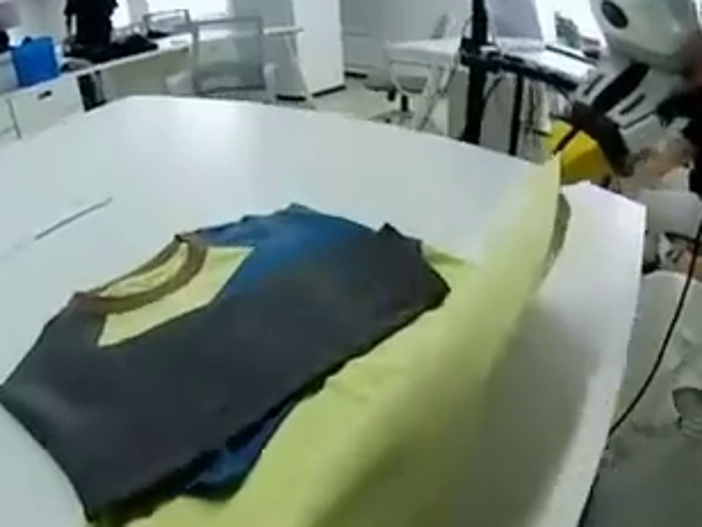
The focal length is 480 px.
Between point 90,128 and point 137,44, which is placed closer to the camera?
point 90,128

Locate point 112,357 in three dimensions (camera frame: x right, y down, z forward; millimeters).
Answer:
(-165, 61, 301)

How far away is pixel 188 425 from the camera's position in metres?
0.250

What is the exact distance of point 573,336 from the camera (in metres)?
0.349

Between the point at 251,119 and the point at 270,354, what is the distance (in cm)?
60.9

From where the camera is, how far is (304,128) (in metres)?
0.757

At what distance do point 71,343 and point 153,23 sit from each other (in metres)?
4.589

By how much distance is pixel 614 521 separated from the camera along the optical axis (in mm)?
212

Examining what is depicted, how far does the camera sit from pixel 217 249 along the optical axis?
1.372 feet

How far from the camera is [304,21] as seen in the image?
3920 millimetres

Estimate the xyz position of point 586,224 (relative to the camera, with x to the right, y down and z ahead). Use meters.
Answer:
(0.282, -0.058, 0.527)

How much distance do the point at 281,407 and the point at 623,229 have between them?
48.4 cm

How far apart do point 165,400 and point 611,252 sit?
463mm

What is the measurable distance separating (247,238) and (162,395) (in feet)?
0.634

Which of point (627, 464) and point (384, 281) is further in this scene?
point (384, 281)

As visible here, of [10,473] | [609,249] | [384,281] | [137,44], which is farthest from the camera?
[137,44]

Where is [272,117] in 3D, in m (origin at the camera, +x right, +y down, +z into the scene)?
(-0.127, -0.262, 0.823)

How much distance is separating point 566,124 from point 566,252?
0.595ft

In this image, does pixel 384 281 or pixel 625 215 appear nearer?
pixel 384 281

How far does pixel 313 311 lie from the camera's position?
1.121ft

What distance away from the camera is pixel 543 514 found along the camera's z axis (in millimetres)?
219

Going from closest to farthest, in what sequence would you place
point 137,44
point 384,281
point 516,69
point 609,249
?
1. point 384,281
2. point 609,249
3. point 516,69
4. point 137,44

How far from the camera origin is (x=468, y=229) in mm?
484
